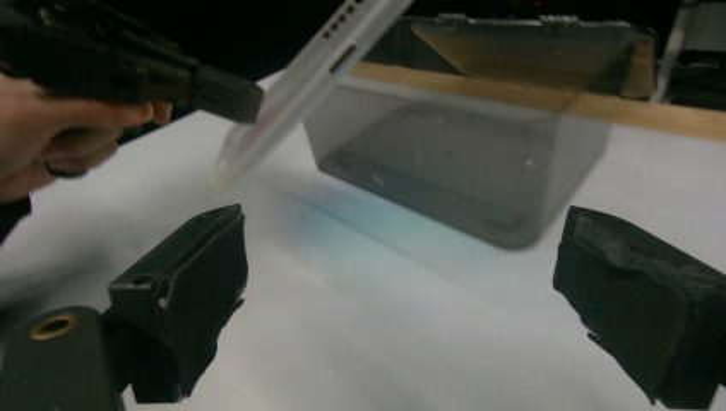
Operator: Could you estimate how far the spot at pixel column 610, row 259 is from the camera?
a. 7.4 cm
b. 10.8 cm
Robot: a. 7.4 cm
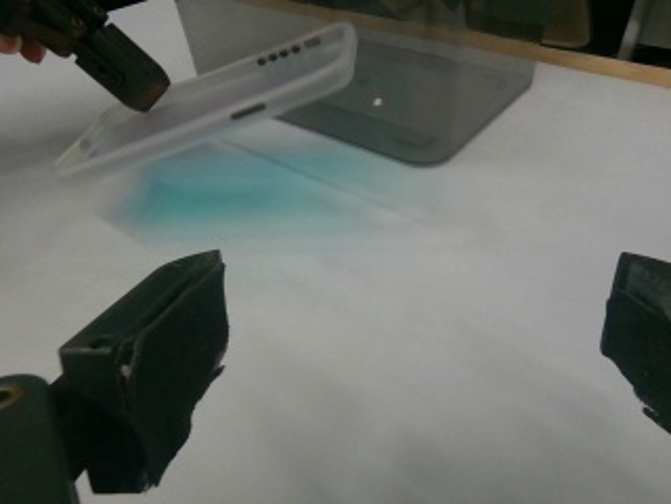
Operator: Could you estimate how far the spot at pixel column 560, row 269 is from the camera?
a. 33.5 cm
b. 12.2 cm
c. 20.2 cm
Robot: c. 20.2 cm
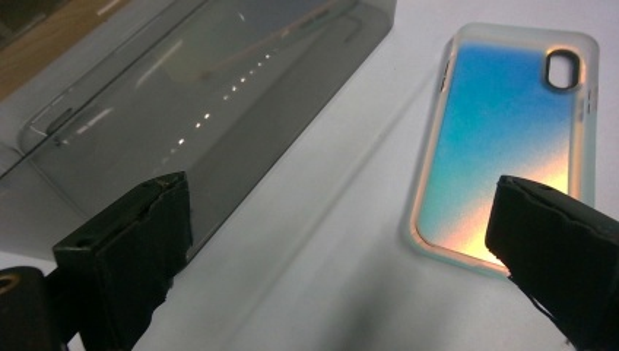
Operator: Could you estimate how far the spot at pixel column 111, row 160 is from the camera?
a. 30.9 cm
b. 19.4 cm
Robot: b. 19.4 cm
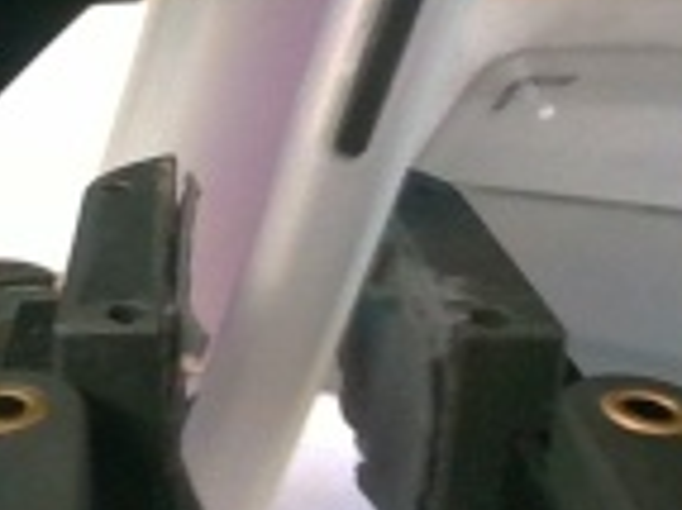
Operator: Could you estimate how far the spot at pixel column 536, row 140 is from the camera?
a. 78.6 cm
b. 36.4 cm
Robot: b. 36.4 cm
